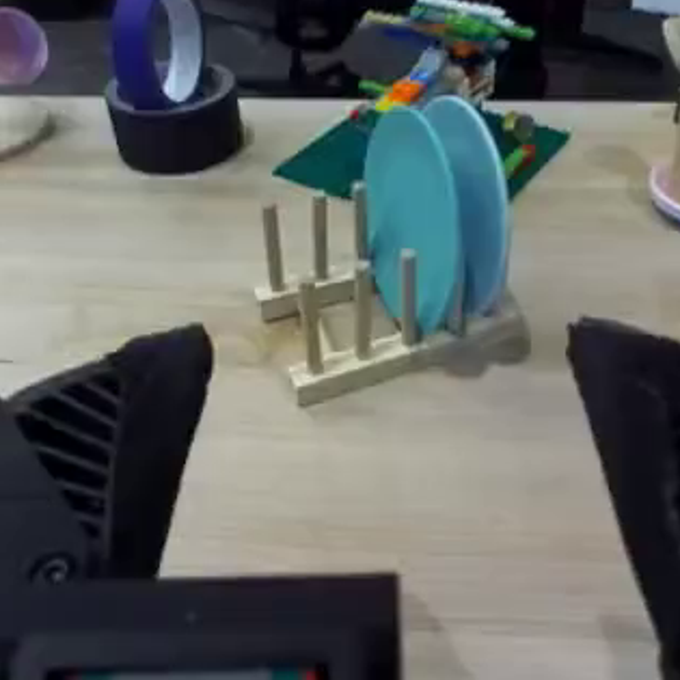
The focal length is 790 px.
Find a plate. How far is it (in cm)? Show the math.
Pixel: (411, 191)
Endpoints: (406, 108), (420, 327)
Size in pixels = √((420 − 406)² + (327 − 108)²) = 219 px
Actual size ≈ 10.7 cm
Distance from the camera = focal length × actual size ÷ size in pixels = 790 × 10.7 ÷ 219 = 38.6 cm
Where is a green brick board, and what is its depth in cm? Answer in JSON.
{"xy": [320, 169], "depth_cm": 56.3}
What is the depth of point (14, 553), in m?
0.111
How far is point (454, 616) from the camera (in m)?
0.305
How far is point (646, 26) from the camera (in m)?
2.776
